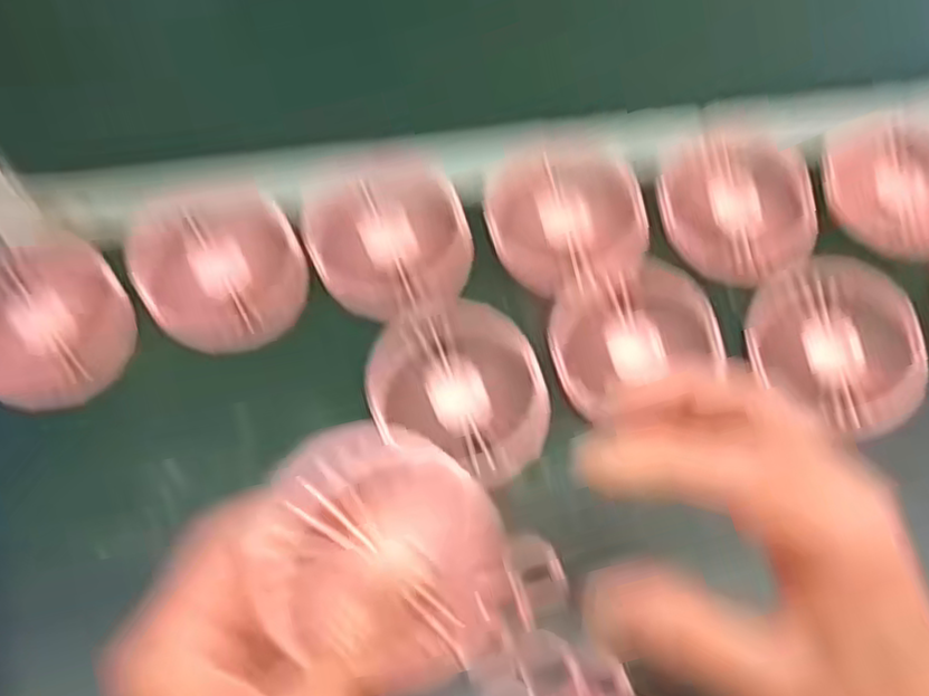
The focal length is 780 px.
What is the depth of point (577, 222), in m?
0.438
